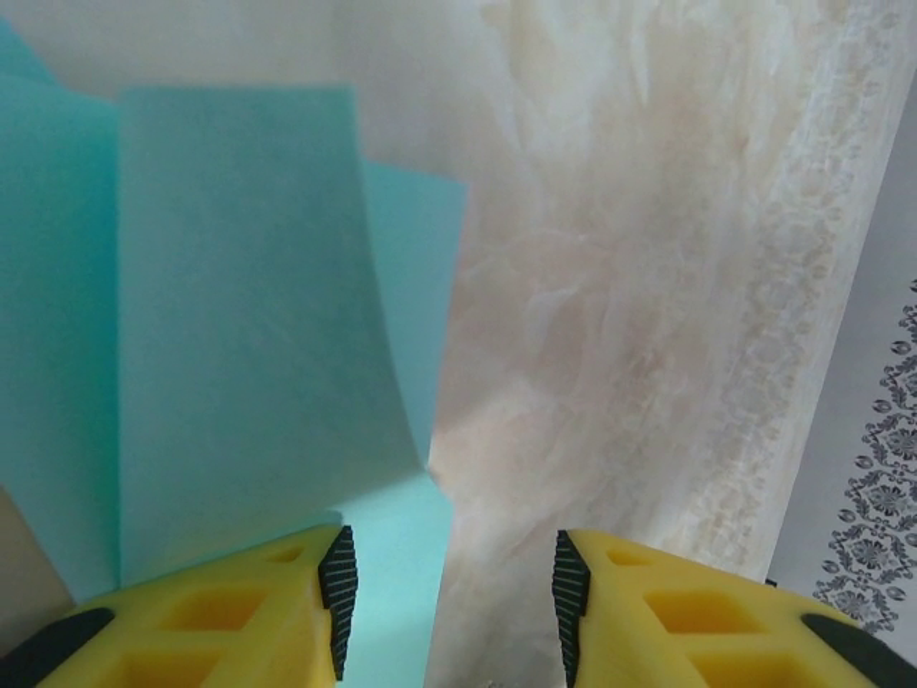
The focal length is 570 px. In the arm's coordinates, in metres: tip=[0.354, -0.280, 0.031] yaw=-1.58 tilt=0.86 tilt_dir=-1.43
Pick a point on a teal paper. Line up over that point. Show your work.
Teal paper: pixel (59, 407)
Going straight down, the gripper lands at: (390, 517)
Error right in the image ≈ -0.045 m
Error up in the image ≈ 0.038 m
Image right, in the arm's axes = (cos(yaw), sin(yaw)) = (cos(-1.58), sin(-1.58)) = (-0.009, -1.000)
Image up, in the arm's axes = (-sin(yaw), cos(yaw)) = (1.000, -0.009)
Move = error right × image right + error up × image up = -0.045 × (-0.009, -1.000) + 0.038 × (1.000, -0.009) = (0.038, 0.045) m
New position = tip + move = (0.354, -0.280) + (0.038, 0.045) = (0.392, -0.235) m
Distance to move = √(0.038² + 0.045²) = 0.059 m
Lined up before moving (within 0.02 m)? 0.059 ≥ 0.02, so no
